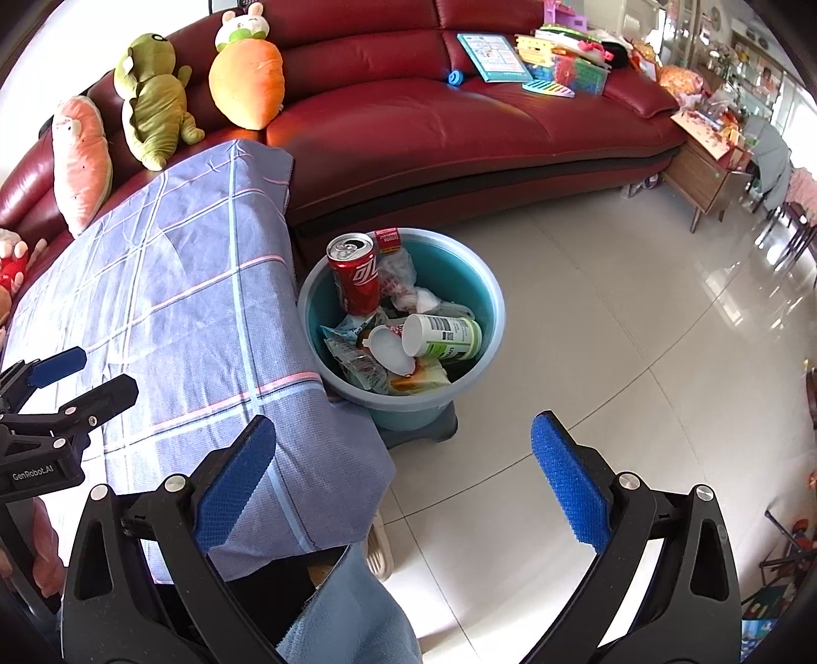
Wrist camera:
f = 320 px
Planning a pinch grasp on the red soda can: how wide is it (centimeters)? Round it. 5 cm
Which is closer to where the photo was taken from, the red soda can or the red leather sofa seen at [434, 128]? the red soda can
Okay, and how long is the red soda can (centimeters)? Round it. 10 cm
Give me the depth of the teal bin. [centimeters] Round it. 37 cm
